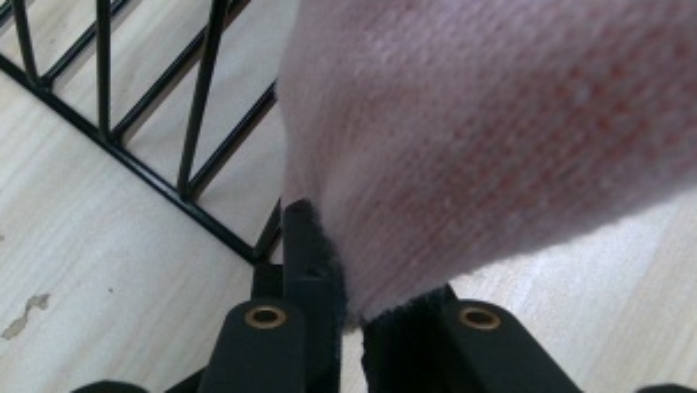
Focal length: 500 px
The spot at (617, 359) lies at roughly 17 centimeters from the camera.
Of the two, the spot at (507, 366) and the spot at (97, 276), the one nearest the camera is the spot at (507, 366).
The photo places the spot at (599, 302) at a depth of 17 centimeters.
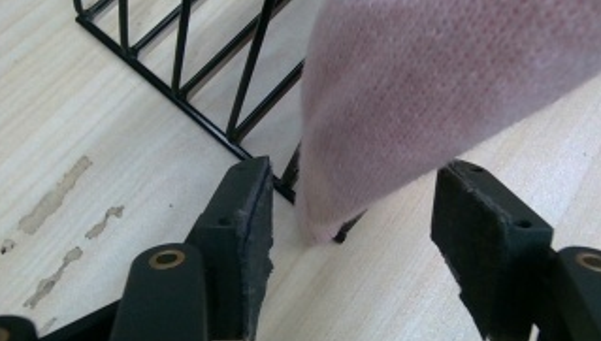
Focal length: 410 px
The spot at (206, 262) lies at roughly 8 centimeters from the camera.
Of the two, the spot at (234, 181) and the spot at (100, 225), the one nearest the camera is the spot at (234, 181).
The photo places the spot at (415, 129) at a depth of 8 centimeters.
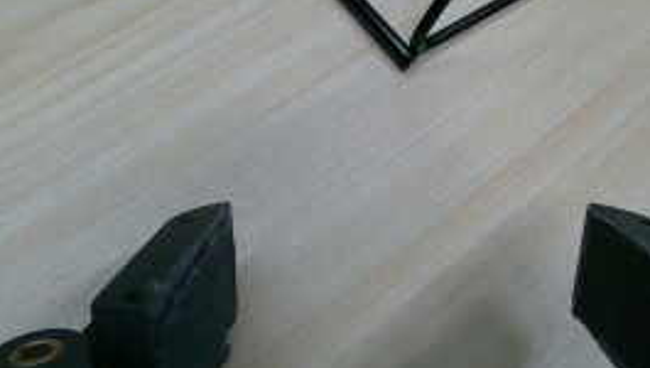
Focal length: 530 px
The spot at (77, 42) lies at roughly 14 centimeters from the camera.
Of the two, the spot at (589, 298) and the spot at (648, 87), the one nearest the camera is the spot at (589, 298).
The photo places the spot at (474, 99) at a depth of 14 centimeters.
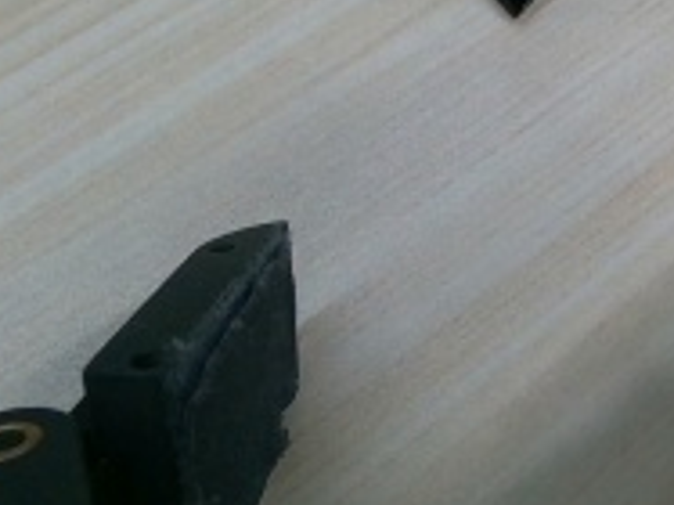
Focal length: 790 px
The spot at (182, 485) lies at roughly 7 centimeters from the camera.
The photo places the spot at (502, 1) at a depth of 14 centimeters.
